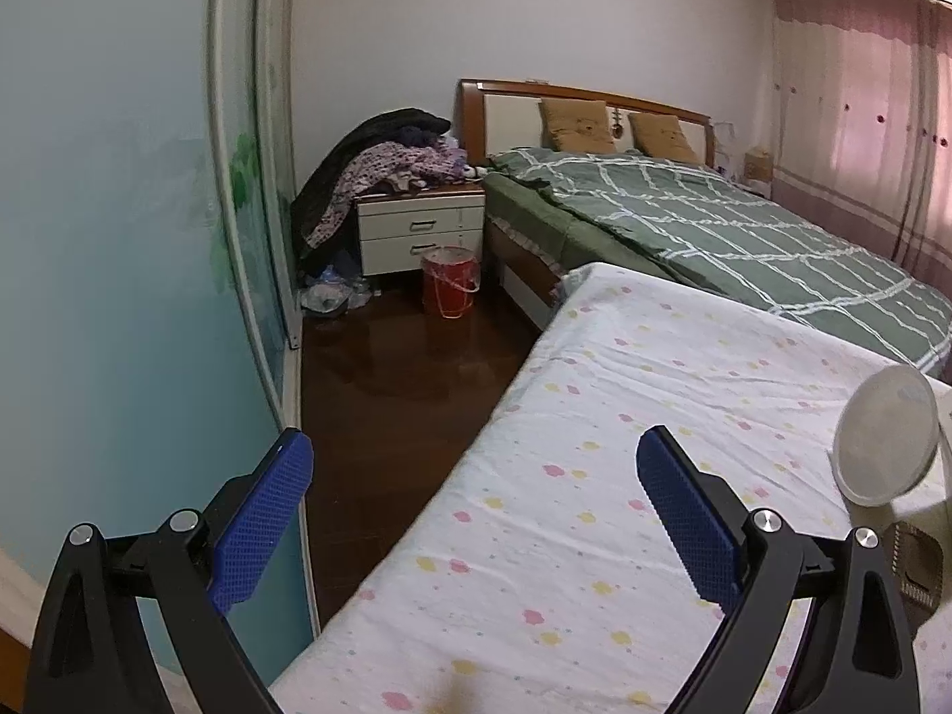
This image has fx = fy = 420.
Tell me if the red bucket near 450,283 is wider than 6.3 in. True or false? True.
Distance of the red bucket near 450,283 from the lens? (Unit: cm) 175.6 cm.
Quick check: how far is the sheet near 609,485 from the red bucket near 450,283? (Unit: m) 1.578 m.
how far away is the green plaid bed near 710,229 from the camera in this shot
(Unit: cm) 134.3 cm.
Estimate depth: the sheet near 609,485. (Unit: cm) 20.6 cm.
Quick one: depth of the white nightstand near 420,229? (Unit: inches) 73.0 in.
